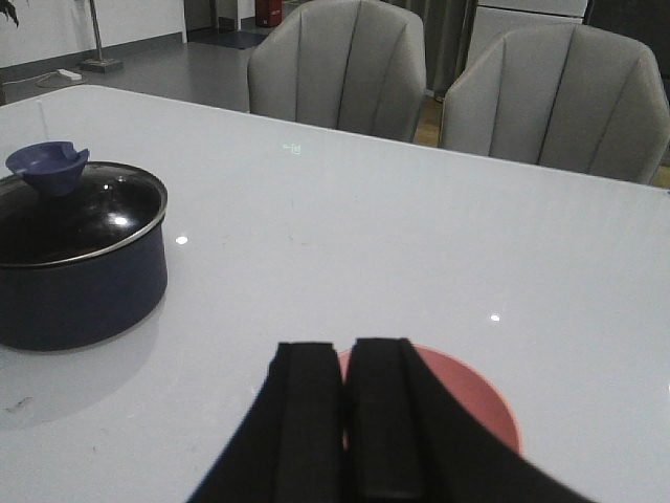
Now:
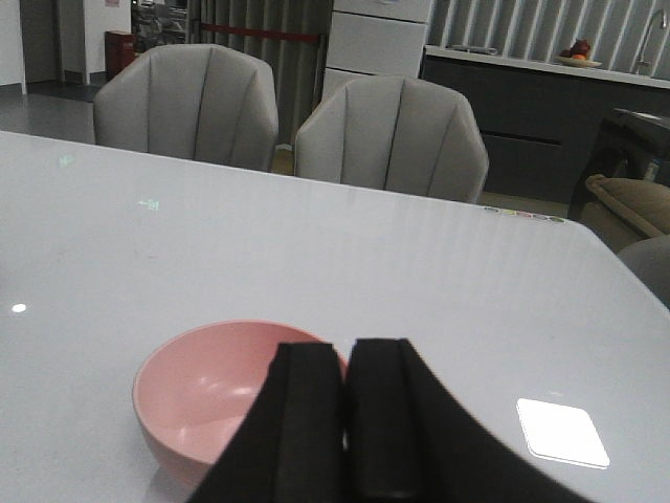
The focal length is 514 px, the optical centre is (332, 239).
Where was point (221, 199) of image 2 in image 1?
[368, 175]
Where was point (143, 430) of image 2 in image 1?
hidden
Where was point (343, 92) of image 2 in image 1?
[501, 45]
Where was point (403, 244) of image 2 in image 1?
[565, 236]
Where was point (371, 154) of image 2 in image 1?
[527, 115]
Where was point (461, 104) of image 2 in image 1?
[643, 57]
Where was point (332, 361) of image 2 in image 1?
on the gripper
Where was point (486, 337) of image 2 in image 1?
[663, 365]
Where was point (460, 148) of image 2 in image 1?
[637, 110]
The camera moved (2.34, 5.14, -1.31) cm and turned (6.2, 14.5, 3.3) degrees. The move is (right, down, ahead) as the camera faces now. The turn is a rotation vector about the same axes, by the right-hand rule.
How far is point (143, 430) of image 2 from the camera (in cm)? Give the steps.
In image 1: hidden, so can't triangulate
Depth by eye ≈ 28.1 cm
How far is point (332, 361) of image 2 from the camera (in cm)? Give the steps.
In image 1: it moves with the camera, so can't triangulate
Depth by eye ≈ 10.1 cm
